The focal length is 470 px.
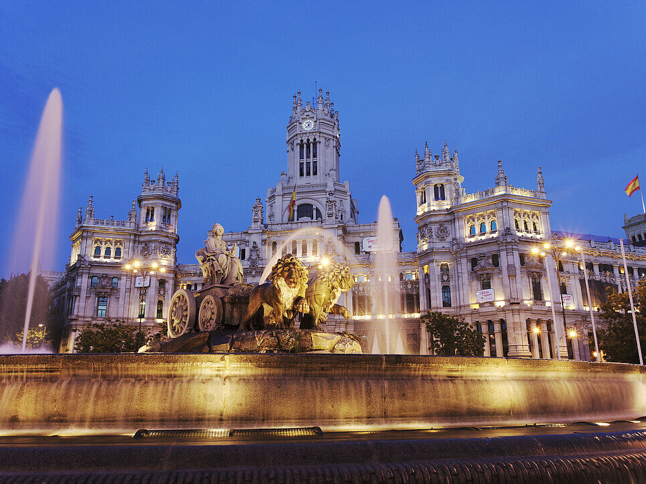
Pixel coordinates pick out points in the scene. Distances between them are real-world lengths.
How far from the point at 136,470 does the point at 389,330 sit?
60.8 metres

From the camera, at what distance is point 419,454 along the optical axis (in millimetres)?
5710

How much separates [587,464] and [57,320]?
78791mm

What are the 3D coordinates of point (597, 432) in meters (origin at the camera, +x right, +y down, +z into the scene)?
(4.05, 2.82, 6.95)

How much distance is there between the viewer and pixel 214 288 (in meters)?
13.7

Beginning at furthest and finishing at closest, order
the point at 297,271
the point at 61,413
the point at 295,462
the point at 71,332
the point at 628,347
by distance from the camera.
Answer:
1. the point at 71,332
2. the point at 628,347
3. the point at 297,271
4. the point at 61,413
5. the point at 295,462

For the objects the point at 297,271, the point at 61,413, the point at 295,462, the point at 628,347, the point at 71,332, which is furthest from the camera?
the point at 71,332

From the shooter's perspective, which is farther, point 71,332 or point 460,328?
point 71,332

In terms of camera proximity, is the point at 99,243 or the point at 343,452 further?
the point at 99,243

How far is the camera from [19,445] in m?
6.22

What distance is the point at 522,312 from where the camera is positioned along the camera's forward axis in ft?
185

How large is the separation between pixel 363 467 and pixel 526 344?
56137 millimetres

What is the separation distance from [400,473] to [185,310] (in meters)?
9.69

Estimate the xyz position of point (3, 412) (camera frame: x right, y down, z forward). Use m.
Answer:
(-5.25, 2.81, 7.67)

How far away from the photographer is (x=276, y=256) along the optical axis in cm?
7052

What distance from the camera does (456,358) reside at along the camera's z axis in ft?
30.2

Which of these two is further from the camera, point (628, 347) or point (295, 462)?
point (628, 347)

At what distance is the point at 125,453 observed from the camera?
5.19 m

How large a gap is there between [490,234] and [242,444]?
60.8 metres

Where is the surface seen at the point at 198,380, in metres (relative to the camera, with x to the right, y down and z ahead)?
(-2.14, 2.39, 8.06)

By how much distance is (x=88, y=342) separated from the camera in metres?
47.3

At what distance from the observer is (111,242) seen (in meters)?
70.2

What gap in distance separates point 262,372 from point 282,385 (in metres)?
0.42
